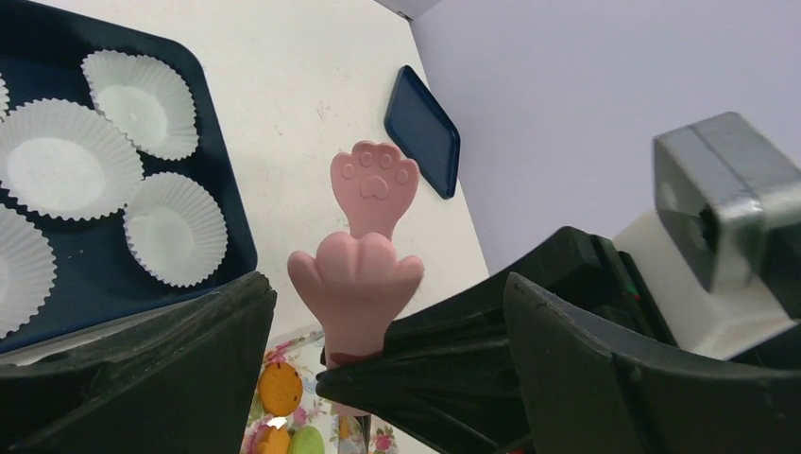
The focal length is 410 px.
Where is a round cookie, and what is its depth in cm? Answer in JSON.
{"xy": [279, 380], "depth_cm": 33.8}
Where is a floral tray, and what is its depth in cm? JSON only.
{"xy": [296, 352], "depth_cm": 36.8}
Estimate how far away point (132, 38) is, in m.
0.28
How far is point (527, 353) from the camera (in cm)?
11.9
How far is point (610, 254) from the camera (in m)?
0.16
